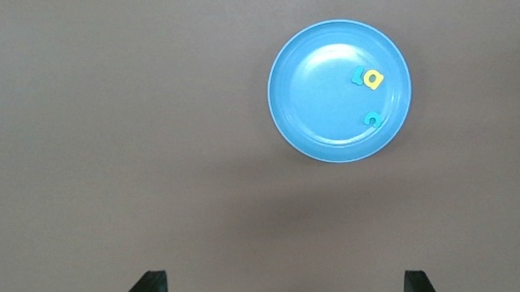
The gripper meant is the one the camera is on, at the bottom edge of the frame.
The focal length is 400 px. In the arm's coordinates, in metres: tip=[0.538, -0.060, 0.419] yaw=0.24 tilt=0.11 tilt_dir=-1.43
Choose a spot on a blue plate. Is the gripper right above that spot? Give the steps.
Blue plate: pixel (340, 90)
Spot straight below the gripper: (308, 114)
Error right in the picture: about 0.046 m
Error up in the picture: about 0.033 m
Picture right, in the arm's axes = (cos(yaw), sin(yaw)) = (cos(0.24), sin(0.24)) = (0.971, 0.238)
Picture up, in the arm's axes = (-sin(yaw), cos(yaw)) = (-0.238, 0.971)
Move = error right * picture right + error up * picture up = 0.046 * (0.971, 0.238) + 0.033 * (-0.238, 0.971) = (0.037, 0.043) m
Target = tip + move = (0.538, -0.060) + (0.037, 0.043) = (0.575, -0.017) m
Length of the move = sqrt(0.037^2 + 0.043^2) = 0.057 m
Lined up (within 0.02 m)? 0.057 >= 0.02, so no
